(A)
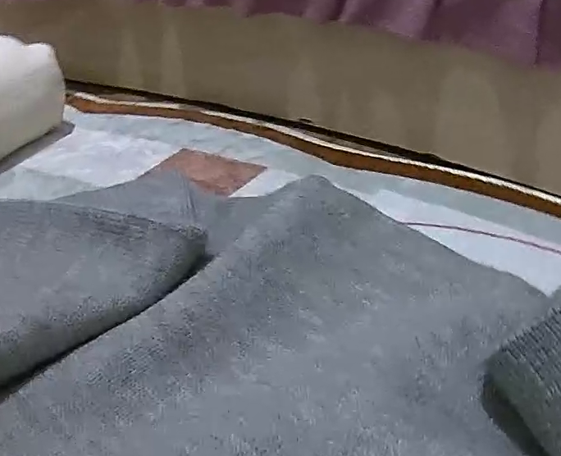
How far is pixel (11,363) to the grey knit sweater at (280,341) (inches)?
About 4.2 inches.
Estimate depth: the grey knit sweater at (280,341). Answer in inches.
About 9.2 inches.
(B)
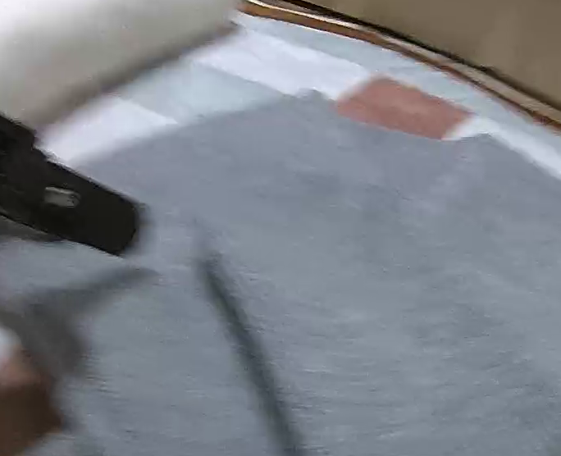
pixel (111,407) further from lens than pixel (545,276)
No.
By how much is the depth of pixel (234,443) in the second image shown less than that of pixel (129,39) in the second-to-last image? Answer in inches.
13.4 inches.
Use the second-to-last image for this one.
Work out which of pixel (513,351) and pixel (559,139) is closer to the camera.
Pixel (513,351).
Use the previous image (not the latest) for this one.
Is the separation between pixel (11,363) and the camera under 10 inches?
Yes.
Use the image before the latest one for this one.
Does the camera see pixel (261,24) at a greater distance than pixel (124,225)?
Yes.
